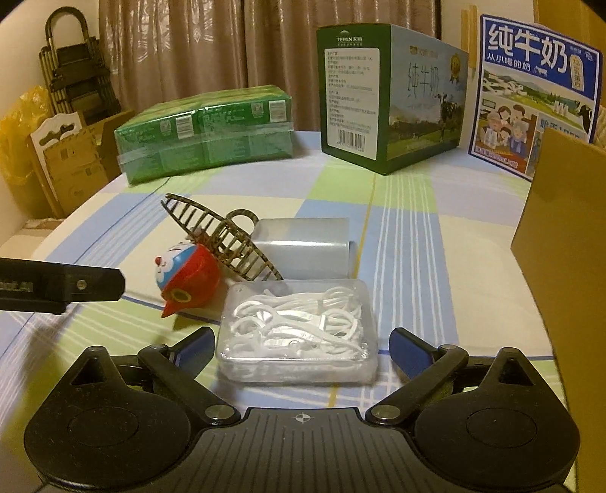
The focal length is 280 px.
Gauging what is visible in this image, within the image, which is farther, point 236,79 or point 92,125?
point 236,79

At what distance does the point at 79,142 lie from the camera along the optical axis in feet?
2.340

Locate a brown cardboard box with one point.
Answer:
[567, 235]

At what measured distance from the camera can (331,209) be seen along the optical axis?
0.283 metres

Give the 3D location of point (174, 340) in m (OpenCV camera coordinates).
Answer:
(-0.086, 0.051, 0.169)

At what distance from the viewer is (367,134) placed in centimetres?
33.0

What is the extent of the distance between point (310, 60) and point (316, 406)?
1.357 meters

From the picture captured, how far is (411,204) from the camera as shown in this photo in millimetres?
287

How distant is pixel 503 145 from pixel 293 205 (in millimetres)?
385

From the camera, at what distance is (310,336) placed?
5.73 inches

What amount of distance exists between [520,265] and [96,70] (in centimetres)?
206.9

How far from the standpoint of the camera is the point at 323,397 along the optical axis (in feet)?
0.456

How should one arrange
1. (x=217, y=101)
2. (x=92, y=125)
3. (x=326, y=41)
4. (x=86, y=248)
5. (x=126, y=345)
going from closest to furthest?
1. (x=126, y=345)
2. (x=86, y=248)
3. (x=326, y=41)
4. (x=217, y=101)
5. (x=92, y=125)

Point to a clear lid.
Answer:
(303,246)

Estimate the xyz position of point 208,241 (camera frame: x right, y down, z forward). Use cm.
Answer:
(-6.4, -1.4, 18.5)

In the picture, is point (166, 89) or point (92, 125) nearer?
point (92, 125)

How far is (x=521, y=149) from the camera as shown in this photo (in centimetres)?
33.9

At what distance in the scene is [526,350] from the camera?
0.470 ft

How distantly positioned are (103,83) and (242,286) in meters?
1.907
